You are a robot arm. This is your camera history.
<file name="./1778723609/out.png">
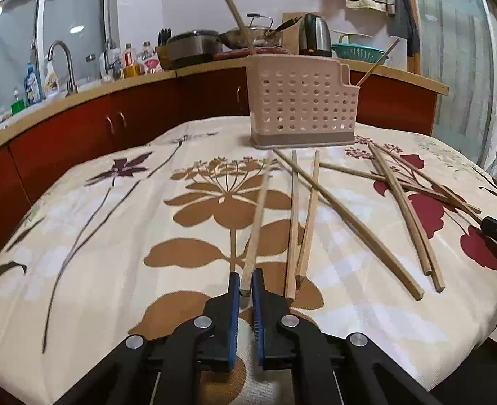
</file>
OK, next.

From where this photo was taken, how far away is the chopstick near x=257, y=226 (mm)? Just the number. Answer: 178
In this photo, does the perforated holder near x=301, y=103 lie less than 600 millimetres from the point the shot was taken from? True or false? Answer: True.
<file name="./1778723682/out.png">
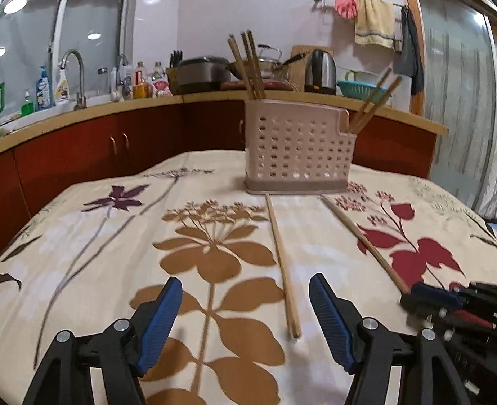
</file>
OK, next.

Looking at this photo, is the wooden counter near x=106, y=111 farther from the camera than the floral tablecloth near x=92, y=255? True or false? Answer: True.
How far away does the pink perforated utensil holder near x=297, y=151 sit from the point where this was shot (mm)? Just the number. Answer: 328
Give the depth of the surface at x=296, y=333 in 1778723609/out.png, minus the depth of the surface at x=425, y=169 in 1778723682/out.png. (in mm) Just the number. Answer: -554
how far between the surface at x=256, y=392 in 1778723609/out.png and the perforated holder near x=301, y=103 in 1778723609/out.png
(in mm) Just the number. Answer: 338
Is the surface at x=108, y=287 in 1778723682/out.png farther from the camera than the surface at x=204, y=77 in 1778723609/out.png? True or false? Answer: False.
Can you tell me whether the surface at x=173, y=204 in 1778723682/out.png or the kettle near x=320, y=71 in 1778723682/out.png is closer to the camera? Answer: surface at x=173, y=204 in 1778723682/out.png
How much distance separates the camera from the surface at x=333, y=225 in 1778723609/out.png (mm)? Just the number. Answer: 179
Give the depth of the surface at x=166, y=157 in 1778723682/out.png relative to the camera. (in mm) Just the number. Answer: 960
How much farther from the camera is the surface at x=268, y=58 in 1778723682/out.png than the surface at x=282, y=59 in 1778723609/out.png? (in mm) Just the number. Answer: 648
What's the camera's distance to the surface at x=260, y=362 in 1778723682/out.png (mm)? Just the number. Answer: 118
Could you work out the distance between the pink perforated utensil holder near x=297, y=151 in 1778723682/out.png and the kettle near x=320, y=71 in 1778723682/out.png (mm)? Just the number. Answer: 708
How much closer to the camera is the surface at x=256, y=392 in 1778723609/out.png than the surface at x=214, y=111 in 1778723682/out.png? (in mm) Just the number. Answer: 854
